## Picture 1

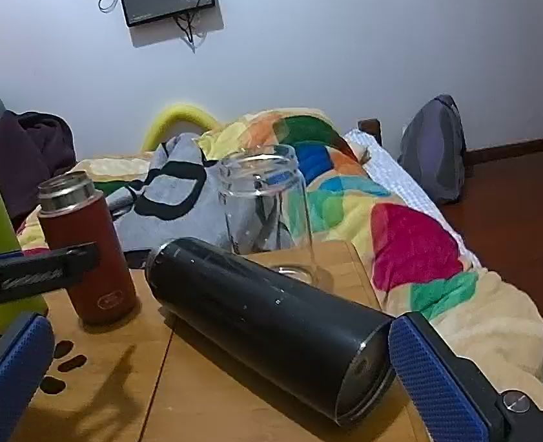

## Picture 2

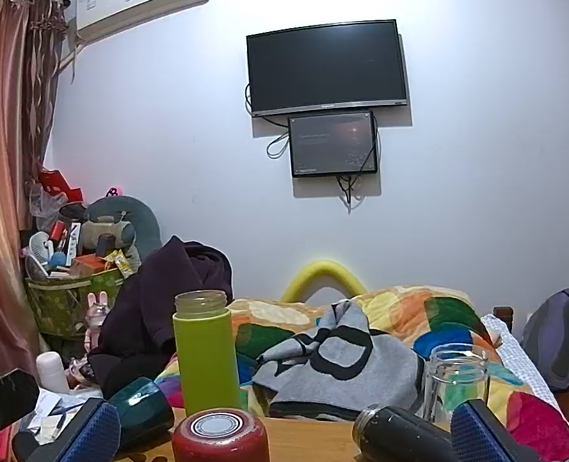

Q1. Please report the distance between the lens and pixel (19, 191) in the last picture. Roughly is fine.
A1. around 1950 millimetres

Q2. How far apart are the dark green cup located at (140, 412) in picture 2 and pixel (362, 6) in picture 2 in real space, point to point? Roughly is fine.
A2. around 1998 millimetres

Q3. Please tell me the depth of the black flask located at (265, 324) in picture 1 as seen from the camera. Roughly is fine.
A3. around 214 millimetres

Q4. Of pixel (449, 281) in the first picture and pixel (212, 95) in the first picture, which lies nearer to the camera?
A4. pixel (449, 281) in the first picture

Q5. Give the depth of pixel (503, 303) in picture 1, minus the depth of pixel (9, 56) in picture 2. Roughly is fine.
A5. -1395 millimetres

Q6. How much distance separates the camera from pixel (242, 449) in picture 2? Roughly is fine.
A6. around 200 millimetres

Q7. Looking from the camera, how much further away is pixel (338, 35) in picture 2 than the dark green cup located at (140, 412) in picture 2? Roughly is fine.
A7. around 1348 millimetres

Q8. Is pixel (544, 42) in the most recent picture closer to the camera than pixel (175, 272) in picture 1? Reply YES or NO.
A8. NO

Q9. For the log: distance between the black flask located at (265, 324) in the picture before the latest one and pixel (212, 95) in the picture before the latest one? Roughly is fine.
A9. around 1681 millimetres

